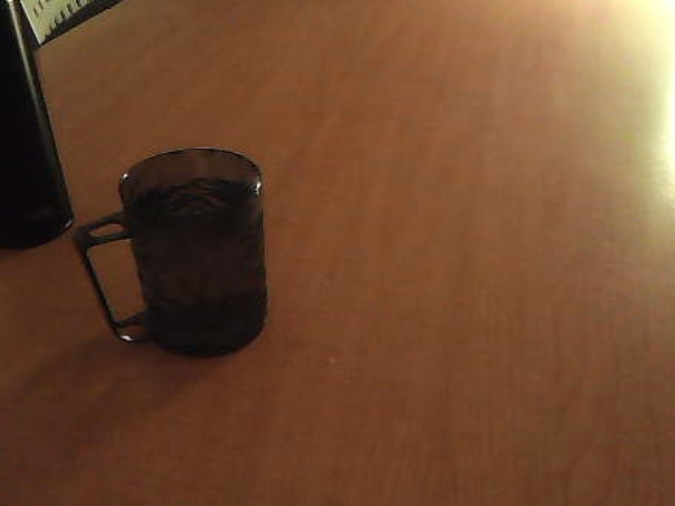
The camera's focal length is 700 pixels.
<question>Compute the norm of the vector from the point at (x=415, y=375) to the point at (x=178, y=144).
(A) 7 inches (B) 14 inches</question>
<answer>(B) 14 inches</answer>
<question>how far away is the point at (x=409, y=344) from the camera in this shot
(A) 17 inches (B) 32 inches (C) 9 inches (D) 62 inches</question>
<answer>(A) 17 inches</answer>
<question>Which would the camera see as farther away: the point at (x=438, y=167) or the point at (x=415, y=375)?
(A) the point at (x=438, y=167) (B) the point at (x=415, y=375)</question>
<answer>(A) the point at (x=438, y=167)</answer>
<question>From this vantage point, how far off is the point at (x=14, y=497)?
(A) 13 inches (B) 21 inches</question>
<answer>(A) 13 inches</answer>
<question>The point at (x=480, y=130) and the point at (x=273, y=503): distance?
(A) 6 inches (B) 17 inches (C) 10 inches (D) 3 inches</question>
<answer>(B) 17 inches</answer>
<question>Is the distance from the camera to the point at (x=273, y=503) smaller than the distance from the camera to the point at (x=178, y=144)?
(A) No (B) Yes</question>
<answer>(B) Yes</answer>
<question>Report the depth value at the point at (x=480, y=130).
(A) 26 inches (B) 15 inches</question>
<answer>(A) 26 inches</answer>
